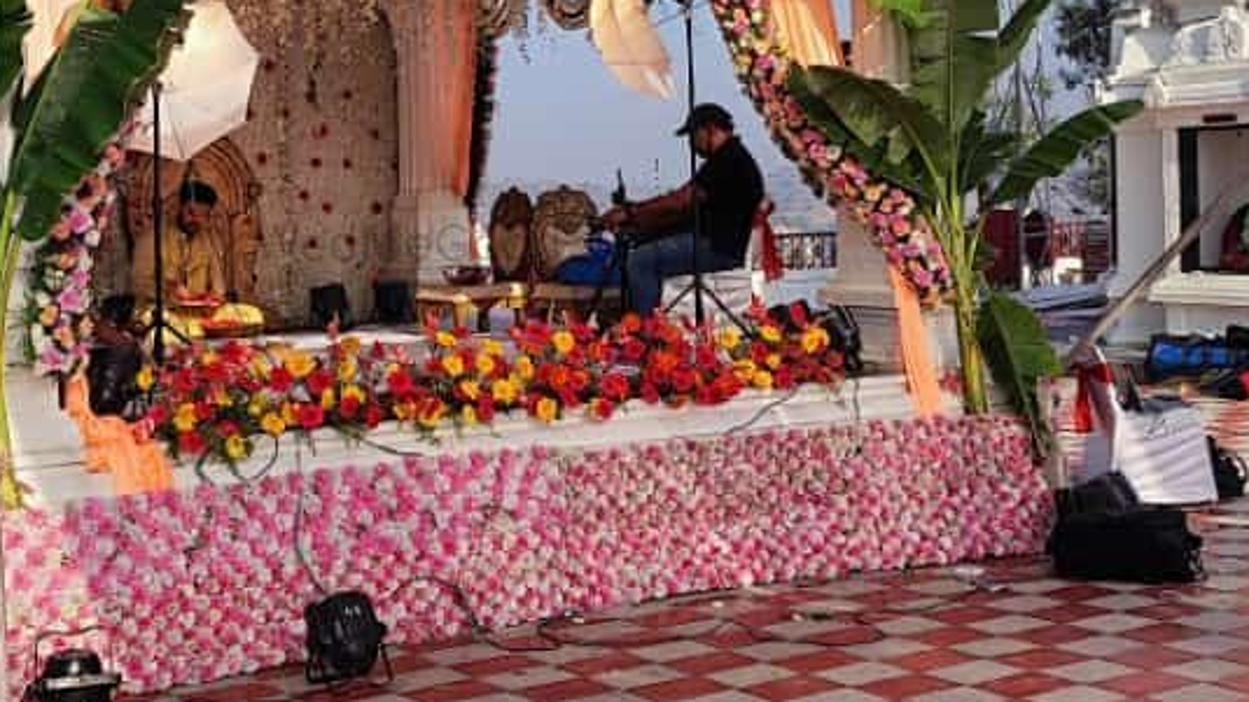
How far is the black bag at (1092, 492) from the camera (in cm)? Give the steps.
Opposite edges: (1054, 509), (1134, 493)
Physical size ≈ 36.0 cm
Apparent size = √((1134 − 1054)² + (509 − 493)²) = 82 px
Focal length ≈ 1790 px
Depth = focal length × physical size / apparent size = 1790 × 36.0 / 82 = 785.9 cm
